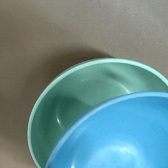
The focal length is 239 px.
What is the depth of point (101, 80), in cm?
23.1
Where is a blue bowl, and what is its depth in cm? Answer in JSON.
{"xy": [143, 167], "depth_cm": 18.2}
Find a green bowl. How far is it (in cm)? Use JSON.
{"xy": [74, 101], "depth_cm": 23.8}
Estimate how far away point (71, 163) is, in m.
0.178
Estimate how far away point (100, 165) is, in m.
0.182
